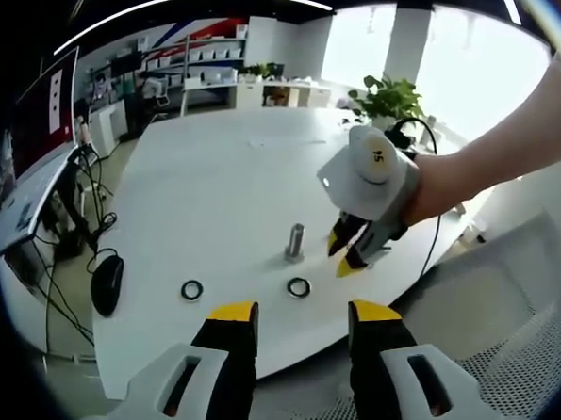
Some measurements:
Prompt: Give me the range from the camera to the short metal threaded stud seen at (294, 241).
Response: 28.5 cm

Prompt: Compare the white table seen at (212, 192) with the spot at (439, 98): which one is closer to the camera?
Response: The white table seen at (212, 192)

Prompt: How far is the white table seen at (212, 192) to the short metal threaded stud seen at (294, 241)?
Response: 24.0 cm

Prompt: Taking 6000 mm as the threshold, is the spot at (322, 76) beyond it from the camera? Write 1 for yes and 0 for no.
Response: 0

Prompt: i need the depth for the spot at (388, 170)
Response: 12.2 cm

